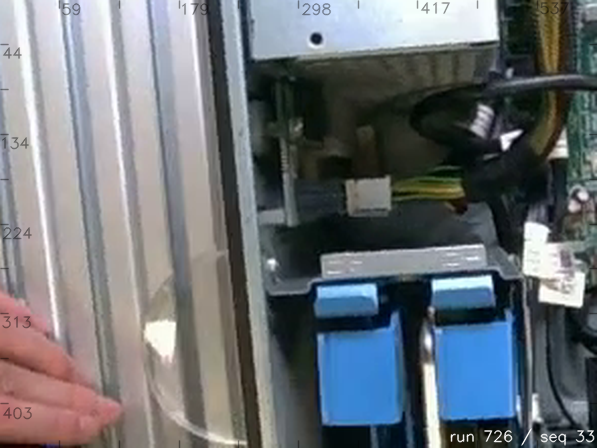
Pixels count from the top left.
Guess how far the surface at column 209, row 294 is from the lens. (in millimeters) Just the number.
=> 399
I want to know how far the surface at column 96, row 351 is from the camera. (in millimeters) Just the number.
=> 411
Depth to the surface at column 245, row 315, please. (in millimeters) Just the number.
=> 211
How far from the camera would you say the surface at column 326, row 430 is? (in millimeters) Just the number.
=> 274
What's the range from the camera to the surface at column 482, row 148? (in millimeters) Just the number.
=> 340
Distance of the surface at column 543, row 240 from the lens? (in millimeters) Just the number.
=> 286
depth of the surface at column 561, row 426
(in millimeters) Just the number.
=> 344
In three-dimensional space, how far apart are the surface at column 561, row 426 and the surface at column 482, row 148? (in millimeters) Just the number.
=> 131
